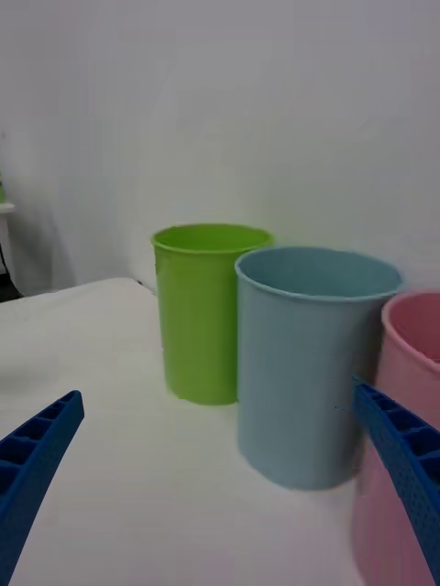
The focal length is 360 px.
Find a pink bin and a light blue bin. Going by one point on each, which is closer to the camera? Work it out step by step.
Pink bin: pixel (390, 504), depth ~ 25.1 cm
Light blue bin: pixel (315, 362), depth ~ 31.6 cm
Comparison: 25.1 < 31.6
Closer: pink bin
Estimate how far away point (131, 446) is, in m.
0.426
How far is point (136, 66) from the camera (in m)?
0.698
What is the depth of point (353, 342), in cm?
30.8
